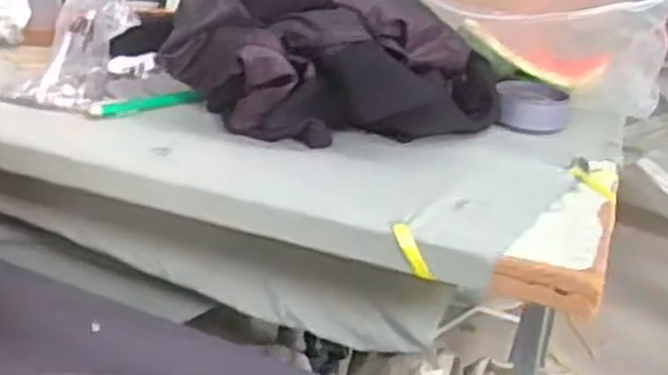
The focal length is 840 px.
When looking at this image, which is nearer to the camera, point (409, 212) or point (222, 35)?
point (409, 212)

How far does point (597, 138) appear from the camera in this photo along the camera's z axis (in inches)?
29.67

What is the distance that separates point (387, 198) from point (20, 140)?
0.962 ft

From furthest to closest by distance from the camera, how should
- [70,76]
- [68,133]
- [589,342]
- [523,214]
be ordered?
[589,342]
[70,76]
[68,133]
[523,214]

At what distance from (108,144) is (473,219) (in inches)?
11.29

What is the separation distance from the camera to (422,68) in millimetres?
681

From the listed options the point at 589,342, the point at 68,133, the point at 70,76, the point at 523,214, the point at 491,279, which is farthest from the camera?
the point at 589,342

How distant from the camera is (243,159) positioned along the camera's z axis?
634 millimetres

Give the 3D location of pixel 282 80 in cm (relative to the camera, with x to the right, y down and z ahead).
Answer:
(-4.0, -8.3, 64.2)

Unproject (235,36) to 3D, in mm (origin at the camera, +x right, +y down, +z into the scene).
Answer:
(-79, -121, 668)

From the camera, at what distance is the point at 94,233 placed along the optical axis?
2.520ft

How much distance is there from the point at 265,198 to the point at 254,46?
130 millimetres

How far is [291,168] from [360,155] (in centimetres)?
6.8

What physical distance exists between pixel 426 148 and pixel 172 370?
27.4 cm

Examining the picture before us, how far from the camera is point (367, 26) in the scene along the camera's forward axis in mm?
674

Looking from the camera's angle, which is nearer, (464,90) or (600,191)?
(600,191)

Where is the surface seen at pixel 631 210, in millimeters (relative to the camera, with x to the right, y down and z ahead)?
(747, 57, 2157)

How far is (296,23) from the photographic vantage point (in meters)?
0.654

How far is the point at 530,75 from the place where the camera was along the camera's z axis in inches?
30.37

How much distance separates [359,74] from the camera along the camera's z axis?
63.8 centimetres

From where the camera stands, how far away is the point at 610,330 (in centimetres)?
157.9

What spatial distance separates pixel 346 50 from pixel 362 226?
6.07 inches

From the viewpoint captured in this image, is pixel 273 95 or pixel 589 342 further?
pixel 589 342
